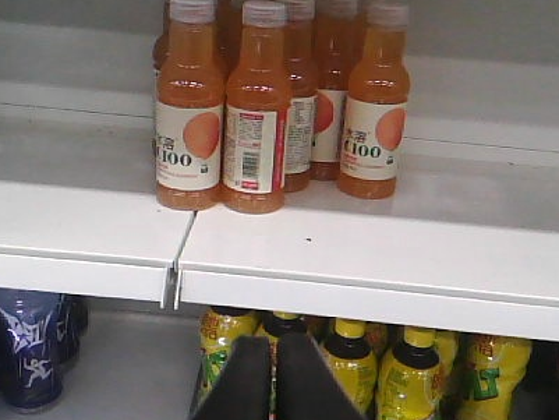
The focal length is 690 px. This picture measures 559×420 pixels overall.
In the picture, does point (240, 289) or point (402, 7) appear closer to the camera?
point (240, 289)

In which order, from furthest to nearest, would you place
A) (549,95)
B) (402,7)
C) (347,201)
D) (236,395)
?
(549,95) → (347,201) → (402,7) → (236,395)

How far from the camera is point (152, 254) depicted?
0.595 m

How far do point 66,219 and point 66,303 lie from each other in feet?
0.807

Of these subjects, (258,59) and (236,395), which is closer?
(236,395)

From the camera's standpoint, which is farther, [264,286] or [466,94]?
[466,94]

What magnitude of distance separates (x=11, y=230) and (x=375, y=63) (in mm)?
383

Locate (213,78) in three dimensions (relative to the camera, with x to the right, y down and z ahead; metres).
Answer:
(-0.061, -0.122, 0.640)

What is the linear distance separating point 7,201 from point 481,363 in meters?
0.529

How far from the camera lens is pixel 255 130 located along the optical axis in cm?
64.5

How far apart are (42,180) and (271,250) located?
0.877 feet

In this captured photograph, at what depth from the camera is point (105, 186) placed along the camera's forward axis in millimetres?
719

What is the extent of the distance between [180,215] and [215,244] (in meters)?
0.067

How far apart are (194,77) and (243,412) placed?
22.37 inches

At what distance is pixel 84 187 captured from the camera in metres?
0.711

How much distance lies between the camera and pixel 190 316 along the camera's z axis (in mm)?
1021

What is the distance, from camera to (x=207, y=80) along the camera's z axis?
2.086ft

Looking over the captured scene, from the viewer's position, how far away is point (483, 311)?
0.574 meters

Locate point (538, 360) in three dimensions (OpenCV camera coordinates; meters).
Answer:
(0.321, 0.187, 0.862)

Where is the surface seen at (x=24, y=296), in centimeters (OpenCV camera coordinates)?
(-28.5, 9.7, 77.0)

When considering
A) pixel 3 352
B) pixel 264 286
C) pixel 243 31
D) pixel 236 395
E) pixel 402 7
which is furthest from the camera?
pixel 3 352

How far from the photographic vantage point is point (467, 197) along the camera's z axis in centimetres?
76.6

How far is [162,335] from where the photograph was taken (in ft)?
3.245
